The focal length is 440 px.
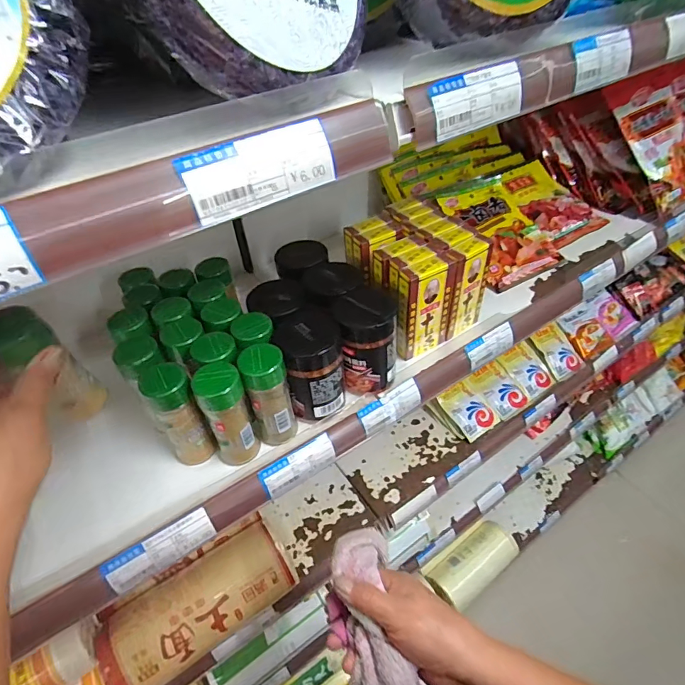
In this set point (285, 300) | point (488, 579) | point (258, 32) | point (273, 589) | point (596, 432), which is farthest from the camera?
point (596, 432)

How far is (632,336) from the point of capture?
3.135ft

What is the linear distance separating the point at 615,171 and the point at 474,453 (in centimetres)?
52.1

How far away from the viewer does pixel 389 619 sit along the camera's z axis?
36.5 cm

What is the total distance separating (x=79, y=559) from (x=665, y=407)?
1.882 m

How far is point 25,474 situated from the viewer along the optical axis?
0.895 ft

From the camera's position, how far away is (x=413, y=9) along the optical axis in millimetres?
313

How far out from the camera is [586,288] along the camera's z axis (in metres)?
0.650

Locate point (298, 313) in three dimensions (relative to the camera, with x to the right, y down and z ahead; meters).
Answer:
(-0.044, -0.029, 0.443)

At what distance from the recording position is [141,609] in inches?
21.01

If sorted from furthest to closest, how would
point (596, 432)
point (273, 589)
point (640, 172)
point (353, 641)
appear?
point (596, 432)
point (640, 172)
point (273, 589)
point (353, 641)

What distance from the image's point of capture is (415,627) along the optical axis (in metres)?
0.359

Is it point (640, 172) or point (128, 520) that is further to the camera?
point (640, 172)

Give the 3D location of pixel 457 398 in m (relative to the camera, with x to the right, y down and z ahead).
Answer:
(0.210, 0.104, 0.807)

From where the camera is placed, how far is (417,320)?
487mm

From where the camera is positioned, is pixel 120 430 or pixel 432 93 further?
pixel 120 430

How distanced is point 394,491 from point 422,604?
34.9 cm

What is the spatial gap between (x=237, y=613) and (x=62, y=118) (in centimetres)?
56.0

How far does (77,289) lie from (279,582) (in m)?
0.461

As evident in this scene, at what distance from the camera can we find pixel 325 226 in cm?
73.6

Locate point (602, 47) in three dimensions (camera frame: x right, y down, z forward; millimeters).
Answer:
(217, -246, 367)

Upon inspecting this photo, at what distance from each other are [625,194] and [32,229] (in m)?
0.824

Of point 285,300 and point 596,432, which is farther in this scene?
point 596,432
